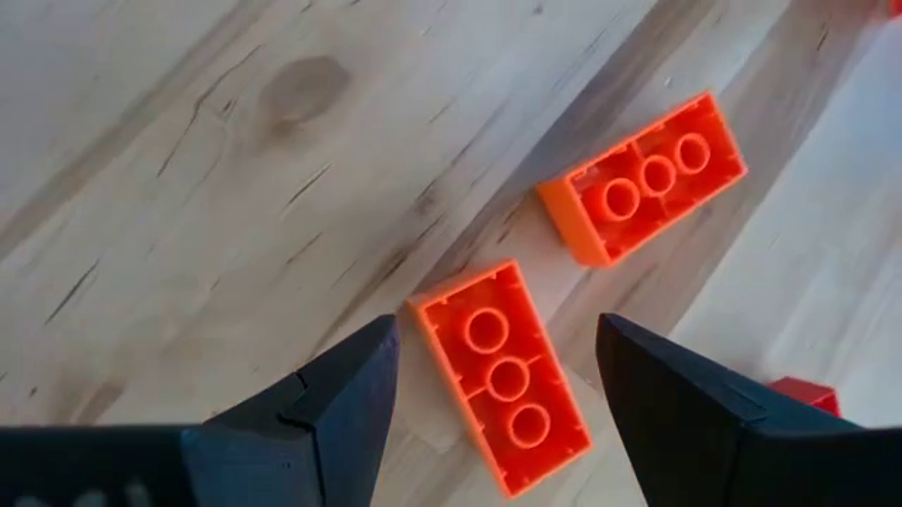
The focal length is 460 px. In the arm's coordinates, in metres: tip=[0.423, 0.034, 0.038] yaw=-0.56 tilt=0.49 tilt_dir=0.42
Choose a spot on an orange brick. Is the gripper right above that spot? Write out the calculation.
Orange brick: at (503, 373)
Spot straight below the gripper: (472, 323)
Gap right in the picture ≈ 0.011 m
Gap up in the picture ≈ -0.016 m
Picture right, in the arm's axes = (cos(yaw), sin(yaw)) = (cos(-0.56), sin(-0.56)) = (0.847, -0.531)
Picture up, in the arm's axes = (-sin(yaw), cos(yaw)) = (0.531, 0.847)
Move = gap right × picture right + gap up × picture up = 0.011 × (0.847, -0.531) + (-0.016) × (0.531, 0.847) = (0.001, -0.019) m
Target = tip + move = (0.423, 0.034) + (0.001, -0.019) = (0.424, 0.015) m
Distance to move = √(0.001² + (-0.019)²) = 0.019 m
Lined up (within 0.02 m)? 0.019 < 0.02, so yes
